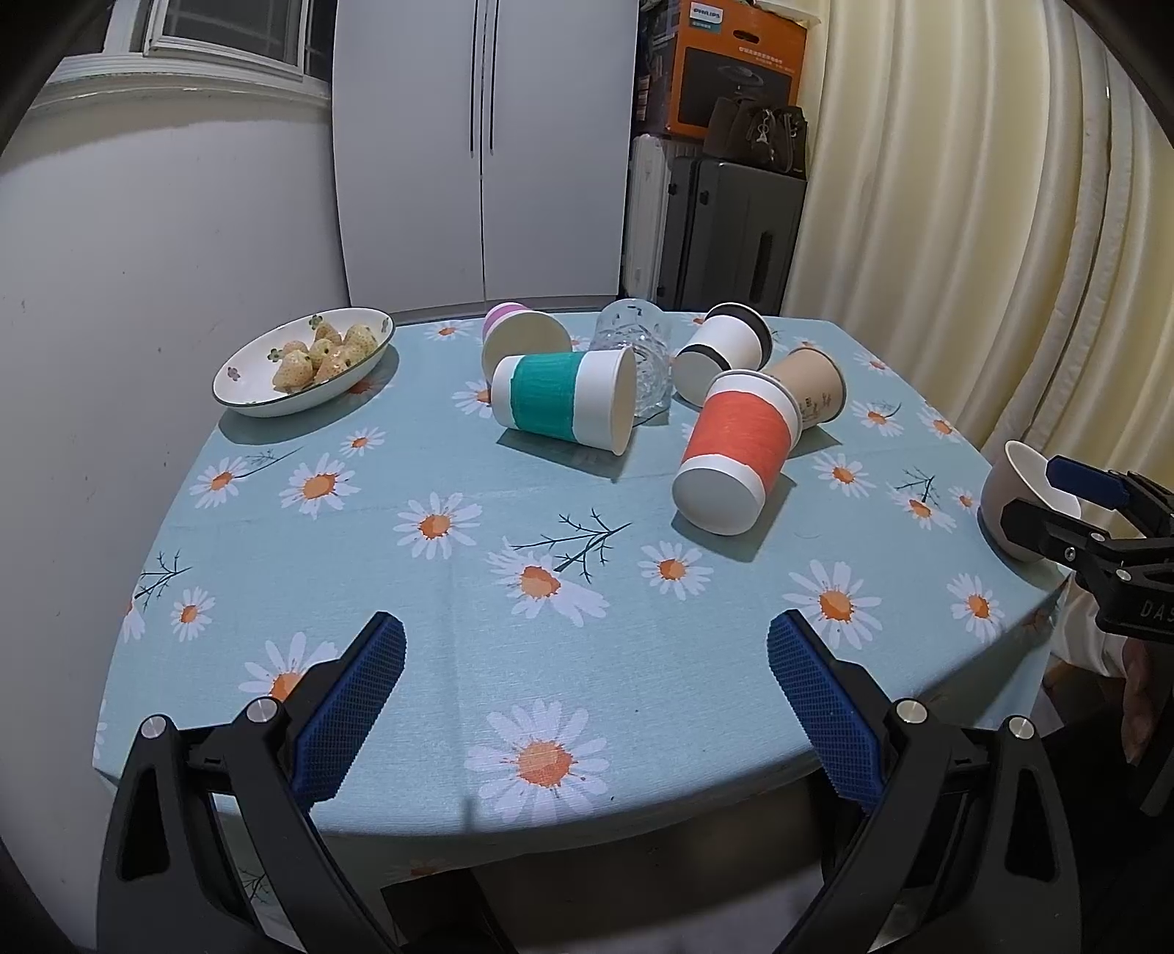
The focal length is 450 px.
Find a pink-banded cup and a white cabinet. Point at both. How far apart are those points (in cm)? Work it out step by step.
Pink-banded cup: pixel (522, 336), depth ≈ 34.1 cm
White cabinet: pixel (485, 147), depth ≈ 114.1 cm
Gap in the image plane ≈ 104.1 cm
Depth gap = 114.1 − 34.1 = 80.0 cm
Total distance = √(gap in the image plane² + depth gap²) = √(104.1² + 80.0²) = 131.3 cm
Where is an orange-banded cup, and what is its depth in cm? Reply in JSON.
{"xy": [736, 456], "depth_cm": 24.3}
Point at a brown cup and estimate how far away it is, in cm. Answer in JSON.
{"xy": [815, 386], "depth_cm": 32.1}
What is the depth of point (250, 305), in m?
0.74
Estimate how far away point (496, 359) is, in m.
0.35
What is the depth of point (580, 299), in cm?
160.7
